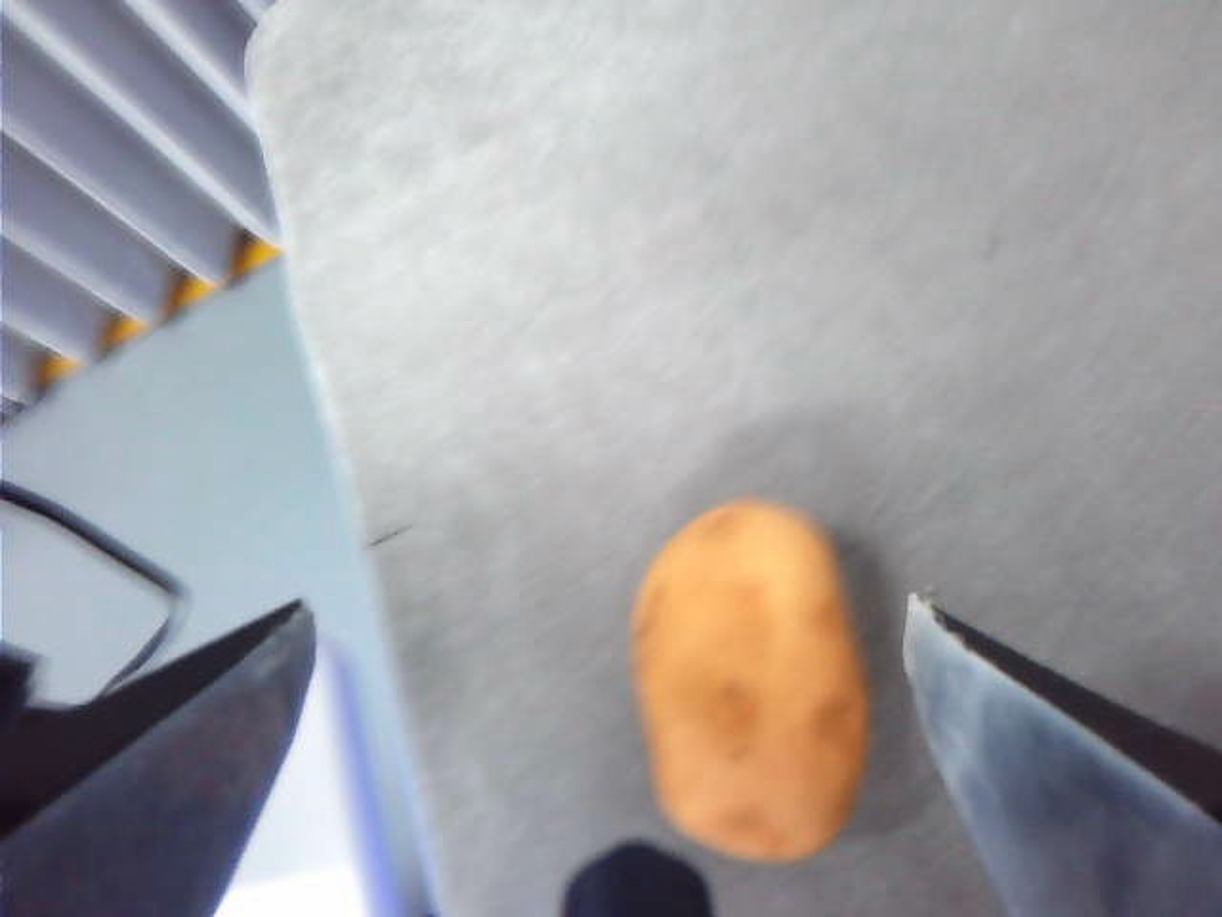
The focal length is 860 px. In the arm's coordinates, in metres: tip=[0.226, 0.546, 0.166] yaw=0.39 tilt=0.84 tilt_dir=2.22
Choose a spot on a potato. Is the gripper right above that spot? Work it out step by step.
Potato: pixel (745, 644)
Spot straight below the gripper: (724, 710)
Offset right in the image: about 0.006 m
Offset up in the image: about 0.016 m
Image right, in the arm's axes = (cos(yaw), sin(yaw)) = (cos(0.39), sin(0.39)) = (0.925, 0.380)
Image up, in the arm's axes = (-sin(yaw), cos(yaw)) = (-0.380, 0.925)
Move = offset right * image right + offset up * image up = 0.006 * (0.925, 0.380) + 0.016 * (-0.380, 0.925) = (-0.001, 0.017) m
Goal = tip + move = (0.226, 0.546) + (-0.001, 0.017) = (0.225, 0.563) m
Distance to move = sqrt((-0.001)^2 + 0.017^2) = 0.017 m
Lined up (within 0.02 m)? 0.017 < 0.02, so yes
